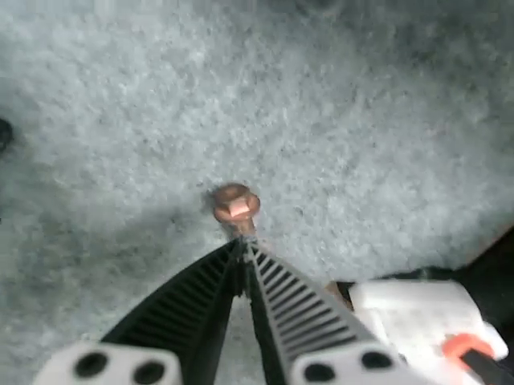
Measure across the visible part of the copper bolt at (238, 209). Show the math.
Physical size ~ 1.9 cm
Edges: (214, 209), (259, 209)
Size in the image = 259 - 214 = 45 px
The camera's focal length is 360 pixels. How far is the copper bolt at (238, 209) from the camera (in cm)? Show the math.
Distance from the camera = focal length * physical size / size in the image = 360 * 1.9 / 45 = 15.2 cm
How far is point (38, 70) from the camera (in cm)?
14.1
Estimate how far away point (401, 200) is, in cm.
16.2
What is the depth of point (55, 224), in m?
0.172
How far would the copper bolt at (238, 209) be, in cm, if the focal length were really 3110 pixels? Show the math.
Distance from the camera = focal length * physical size / size in the image = 3110 * 1.9 / 45 = 131.3 cm
